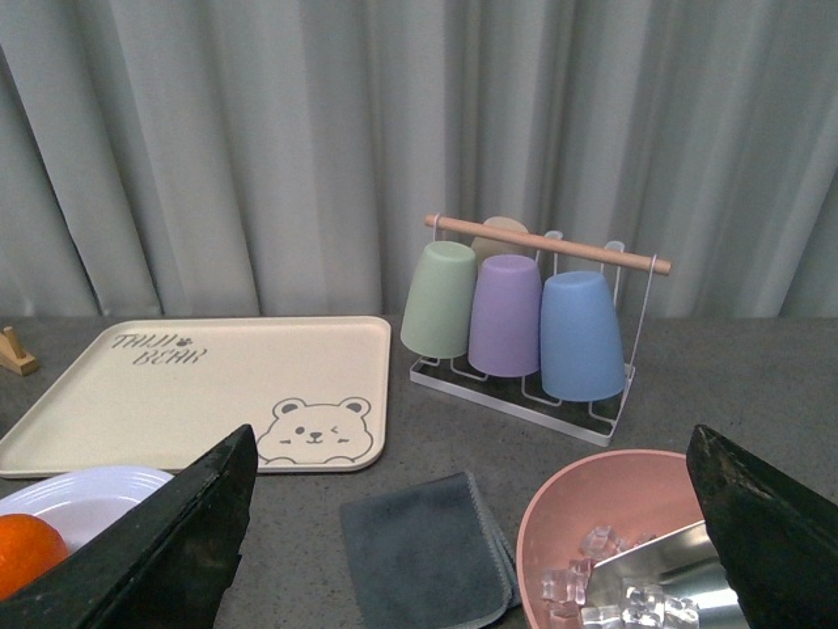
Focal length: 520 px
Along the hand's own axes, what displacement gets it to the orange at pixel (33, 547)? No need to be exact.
It's 11 inches to the left, 10 inches down and 6 inches forward in the gripper's frame.
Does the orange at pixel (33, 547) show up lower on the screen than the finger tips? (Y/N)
Y.
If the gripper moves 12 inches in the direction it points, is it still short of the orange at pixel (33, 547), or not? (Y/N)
N
